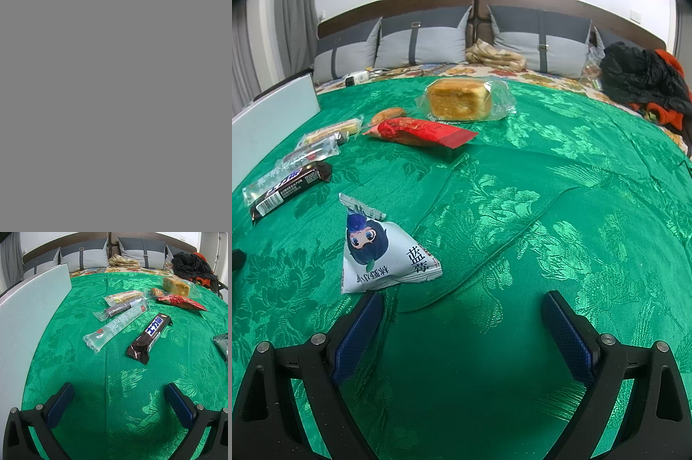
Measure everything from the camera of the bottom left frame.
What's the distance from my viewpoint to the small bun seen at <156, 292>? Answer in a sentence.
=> It's 22.6 centimetres away.
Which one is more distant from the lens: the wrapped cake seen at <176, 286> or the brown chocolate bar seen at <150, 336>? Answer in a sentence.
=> The wrapped cake lies farther out.
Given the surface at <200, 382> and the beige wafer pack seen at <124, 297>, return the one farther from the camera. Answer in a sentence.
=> The beige wafer pack seen at <124, 297> is further away.
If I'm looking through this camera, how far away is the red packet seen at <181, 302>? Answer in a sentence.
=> That's 20.3 centimetres.
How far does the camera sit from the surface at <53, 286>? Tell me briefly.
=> Around 19.6 centimetres.
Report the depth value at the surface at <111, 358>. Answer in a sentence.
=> The camera is 13.5 centimetres from the surface at <111, 358>.
